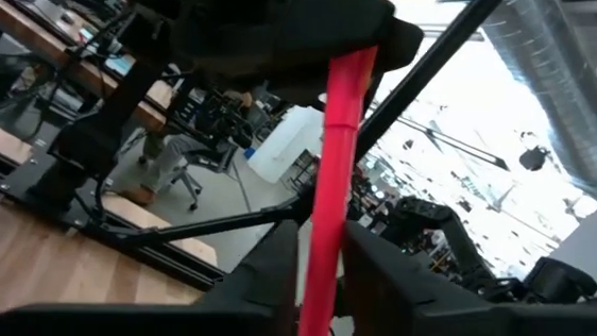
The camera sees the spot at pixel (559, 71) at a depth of 2.81 m.
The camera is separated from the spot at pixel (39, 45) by 1.30 m.
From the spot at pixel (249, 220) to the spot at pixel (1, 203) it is 0.37 m.
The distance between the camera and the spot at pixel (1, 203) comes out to 0.48 m.
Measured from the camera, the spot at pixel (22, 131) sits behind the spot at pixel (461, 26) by 1.44 m.
